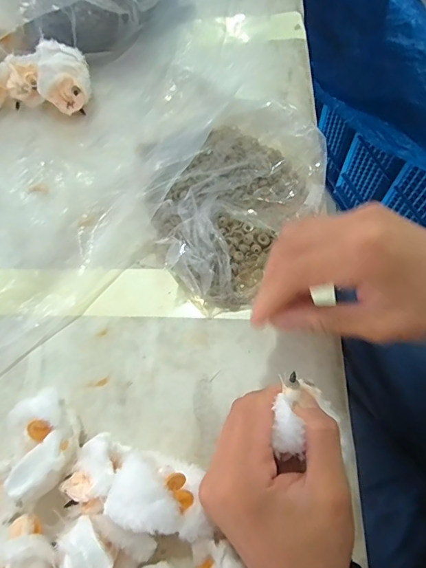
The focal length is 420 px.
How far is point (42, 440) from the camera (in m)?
0.268
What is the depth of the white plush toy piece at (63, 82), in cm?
41.9
